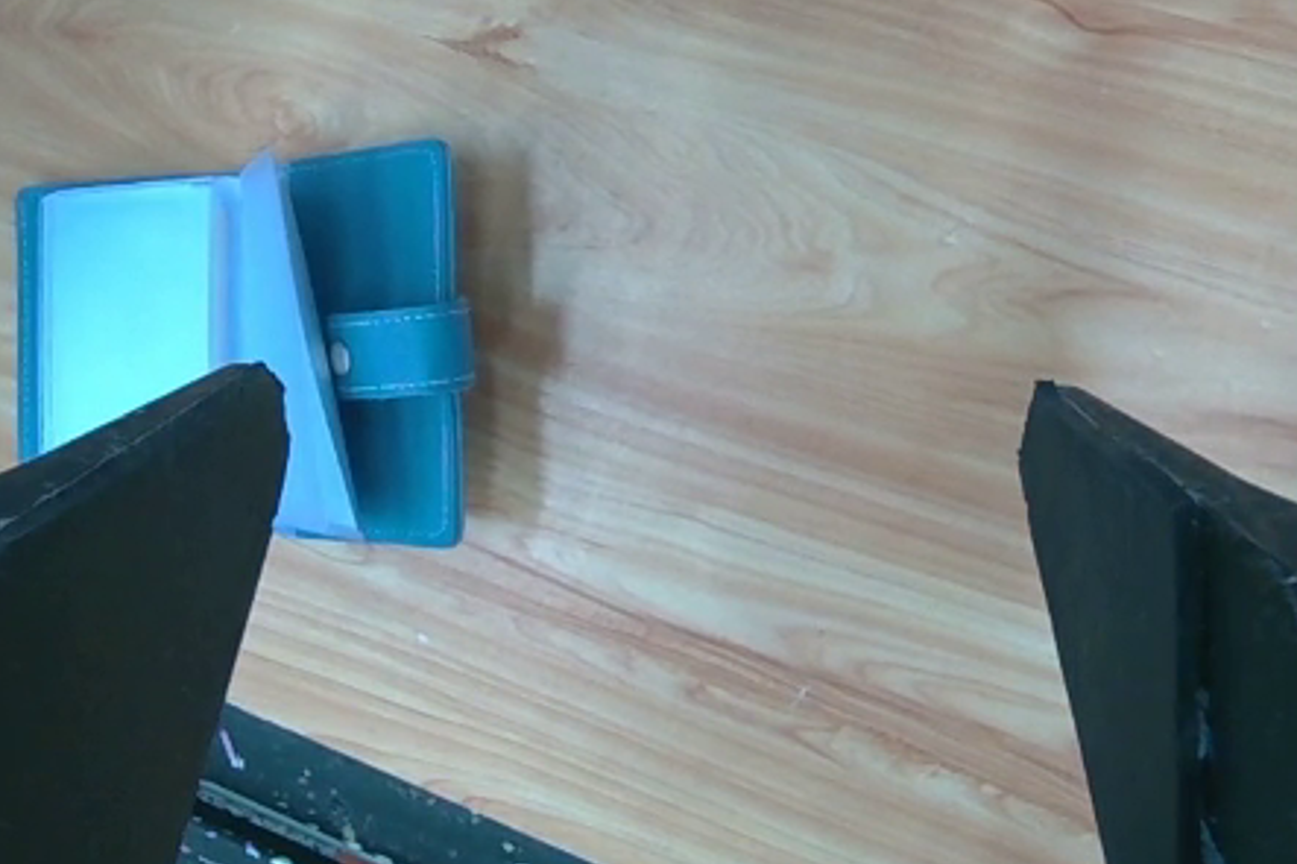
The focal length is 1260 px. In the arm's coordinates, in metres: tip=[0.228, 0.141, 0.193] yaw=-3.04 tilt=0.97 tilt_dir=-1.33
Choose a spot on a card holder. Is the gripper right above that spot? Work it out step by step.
Card holder: pixel (282, 265)
Where the gripper would land: (827, 371)
Offset right in the image ≈ -0.126 m
Offset up in the image ≈ 0.028 m
Image right, in the arm's axes = (cos(yaw), sin(yaw)) = (cos(-3.04), sin(-3.04)) = (-0.995, -0.101)
Image up, in the arm's axes = (-sin(yaw), cos(yaw)) = (0.101, -0.995)
Move = offset right × image right + offset up × image up = -0.126 × (-0.995, -0.101) + 0.028 × (0.101, -0.995) = (0.128, -0.015) m
New position = tip + move = (0.228, 0.141) + (0.128, -0.015) = (0.356, 0.126) m
Distance to move = √(0.128² + (-0.015)²) = 0.129 m
Lined up (within 0.02 m)? 0.129 ≥ 0.02, so no
